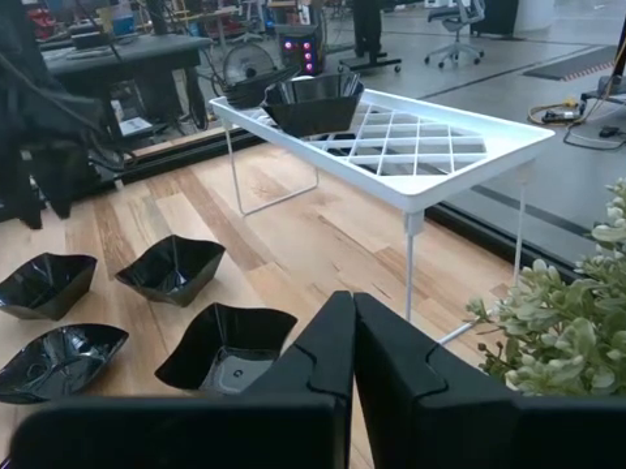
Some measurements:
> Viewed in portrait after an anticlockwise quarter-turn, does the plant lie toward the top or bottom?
top
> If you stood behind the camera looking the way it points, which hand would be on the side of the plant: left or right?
right
